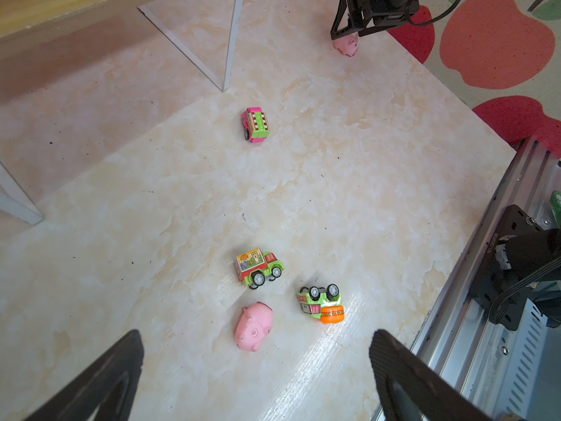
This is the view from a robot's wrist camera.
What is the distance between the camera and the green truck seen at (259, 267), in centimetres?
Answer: Estimated at 25.9 cm.
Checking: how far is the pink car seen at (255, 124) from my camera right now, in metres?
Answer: 0.313 m, roughly.
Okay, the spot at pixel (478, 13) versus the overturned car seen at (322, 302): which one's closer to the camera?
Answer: That would be the overturned car seen at (322, 302).
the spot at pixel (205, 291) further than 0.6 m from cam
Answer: no
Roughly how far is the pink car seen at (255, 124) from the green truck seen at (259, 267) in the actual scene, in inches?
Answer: About 6.9 in apart.
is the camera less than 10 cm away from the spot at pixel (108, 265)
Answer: no
